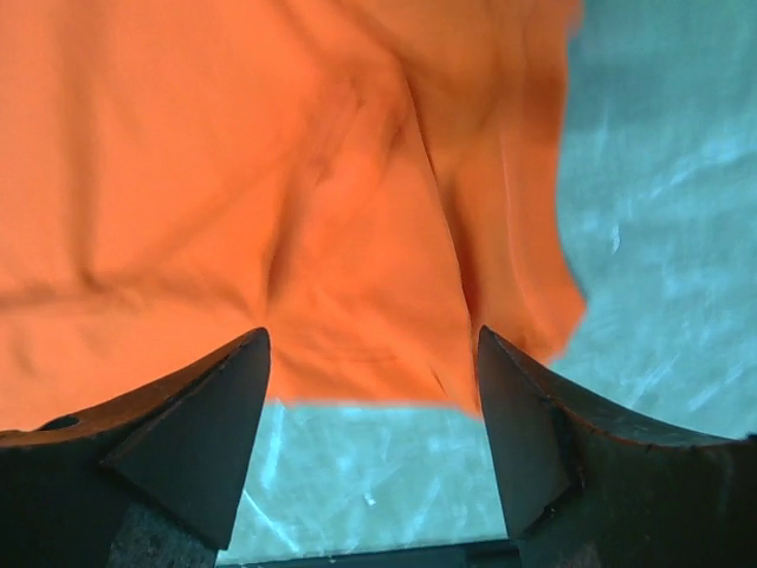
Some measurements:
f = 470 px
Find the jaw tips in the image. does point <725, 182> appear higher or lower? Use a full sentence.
In the image, point <725, 182> appears higher than the jaw tips.
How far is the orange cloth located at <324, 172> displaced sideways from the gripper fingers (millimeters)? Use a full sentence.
The side offset from the fingertips to the orange cloth located at <324, 172> works out to 26 mm left.
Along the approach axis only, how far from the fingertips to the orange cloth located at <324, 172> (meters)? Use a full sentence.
Along the tool axis, the orange cloth located at <324, 172> sits beyond the tool tip by 0.101 m.
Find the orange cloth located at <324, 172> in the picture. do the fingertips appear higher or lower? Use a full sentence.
In the picture, the fingertips appear lower than the orange cloth located at <324, 172>.
